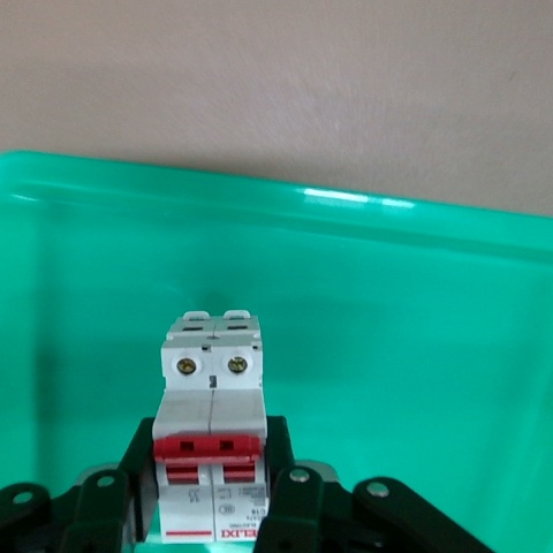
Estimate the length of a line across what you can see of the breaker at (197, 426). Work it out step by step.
Actual size: about 3.5 cm
Endpoints: (153, 428), (266, 424)
Size in the image = sqrt((266 - 153)^2 + (428 - 424)^2) = 113 px
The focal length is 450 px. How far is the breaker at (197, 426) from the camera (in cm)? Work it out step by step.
Distance from the camera = focal length * actual size / size in the image = 450 * 3.5 / 113 = 13.9 cm
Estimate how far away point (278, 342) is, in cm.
23.6
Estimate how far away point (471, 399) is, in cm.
24.2
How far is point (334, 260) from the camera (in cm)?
22.4
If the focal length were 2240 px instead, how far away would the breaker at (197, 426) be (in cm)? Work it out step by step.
Distance from the camera = focal length * actual size / size in the image = 2240 * 3.5 / 113 = 69.4 cm
